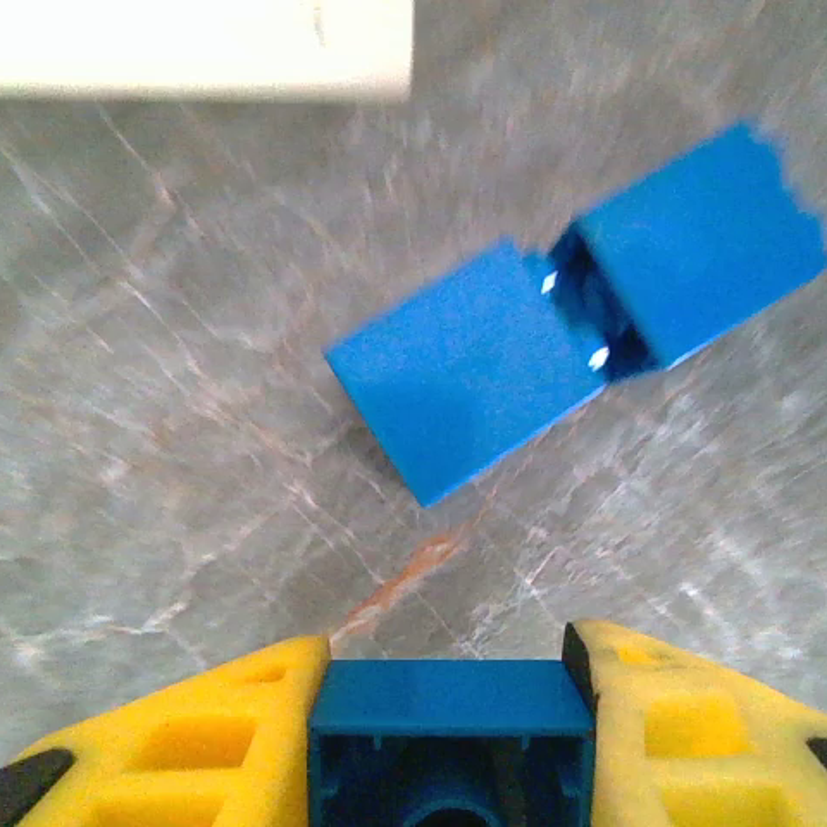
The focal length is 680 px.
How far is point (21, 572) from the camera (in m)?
0.136
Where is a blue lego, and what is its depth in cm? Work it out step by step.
Position in the image: (517, 336)
Endpoints: (370, 428), (784, 190)
Size in pixels = sqrt((784 - 370)^2 + (428 - 190)^2) = 478 px
Physical size: about 8.6 cm
Distance = focal length * physical size / size in pixels = 680 * 8.6 / 478 = 12.2 cm
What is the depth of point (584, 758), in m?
0.067
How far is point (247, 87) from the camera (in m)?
0.121
